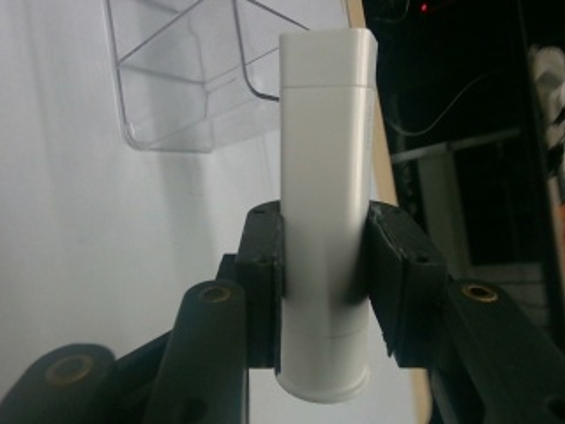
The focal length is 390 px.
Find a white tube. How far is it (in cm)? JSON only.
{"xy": [327, 98], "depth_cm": 7.4}
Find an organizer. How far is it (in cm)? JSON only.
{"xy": [195, 48], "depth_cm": 15.1}
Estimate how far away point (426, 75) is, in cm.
175.3
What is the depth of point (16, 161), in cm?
15.2
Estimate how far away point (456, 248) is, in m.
1.78
